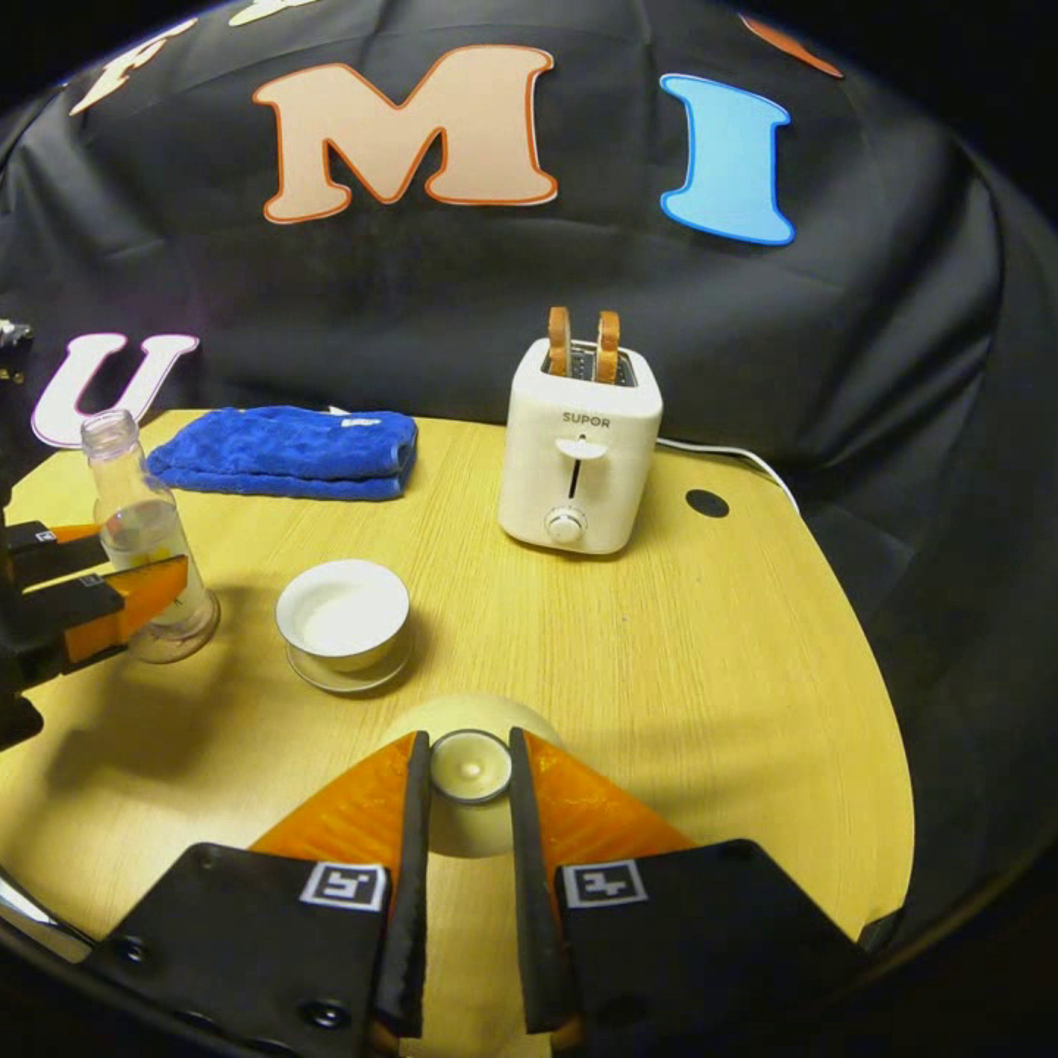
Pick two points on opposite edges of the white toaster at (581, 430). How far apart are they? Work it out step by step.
Actual size: about 12.4 cm
Edge pixels: (506, 419), (655, 442)
Size in pixels = sqrt((655 - 506)^2 + (442 - 419)^2) = 151 px
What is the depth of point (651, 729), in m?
0.293
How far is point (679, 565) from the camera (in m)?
0.433
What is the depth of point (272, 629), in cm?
35.7
